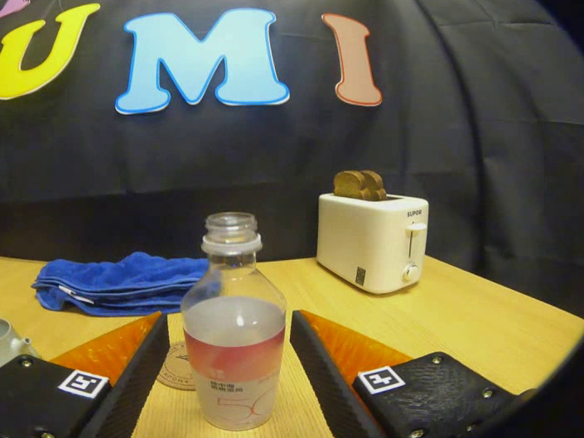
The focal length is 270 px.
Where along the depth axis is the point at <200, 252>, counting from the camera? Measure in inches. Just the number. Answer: 20.4
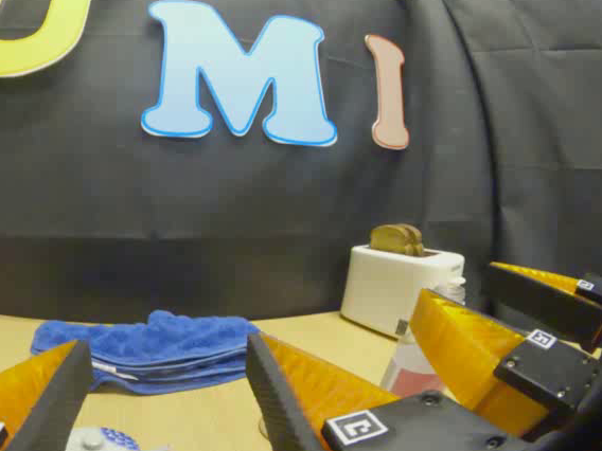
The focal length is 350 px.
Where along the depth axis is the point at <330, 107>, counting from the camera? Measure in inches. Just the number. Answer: 25.7
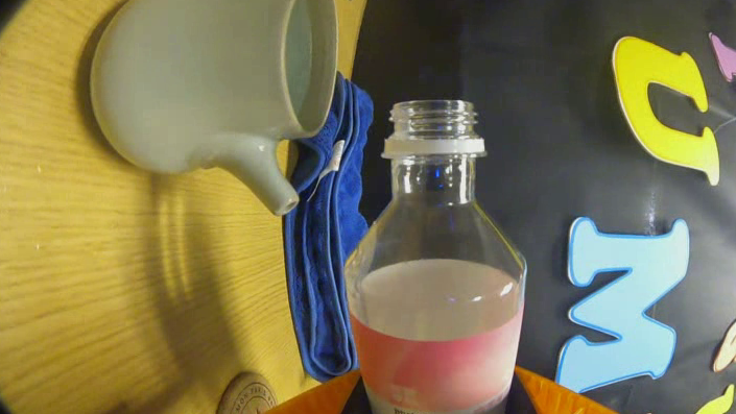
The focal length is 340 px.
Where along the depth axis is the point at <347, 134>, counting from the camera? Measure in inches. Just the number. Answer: 12.2
